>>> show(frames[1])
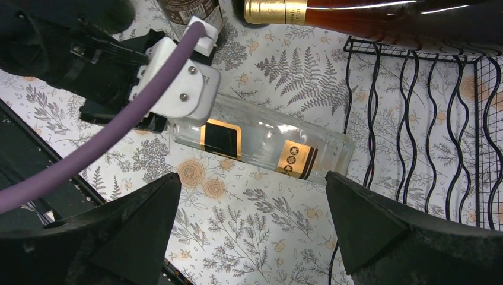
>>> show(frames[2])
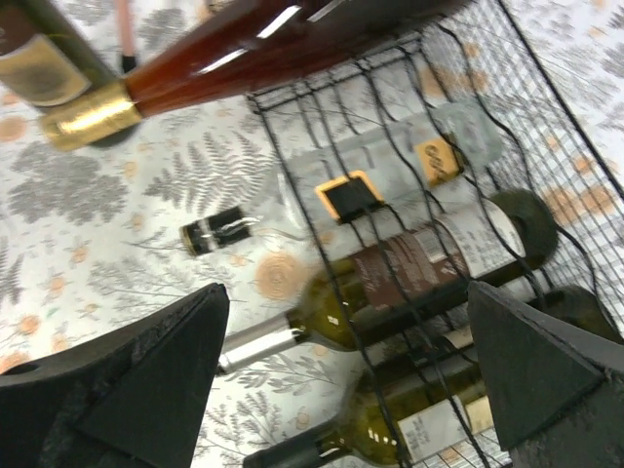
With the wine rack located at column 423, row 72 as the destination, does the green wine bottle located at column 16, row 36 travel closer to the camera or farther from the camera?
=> farther
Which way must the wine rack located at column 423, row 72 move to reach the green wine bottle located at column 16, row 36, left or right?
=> left
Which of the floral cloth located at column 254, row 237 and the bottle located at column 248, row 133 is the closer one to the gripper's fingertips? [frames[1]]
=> bottle
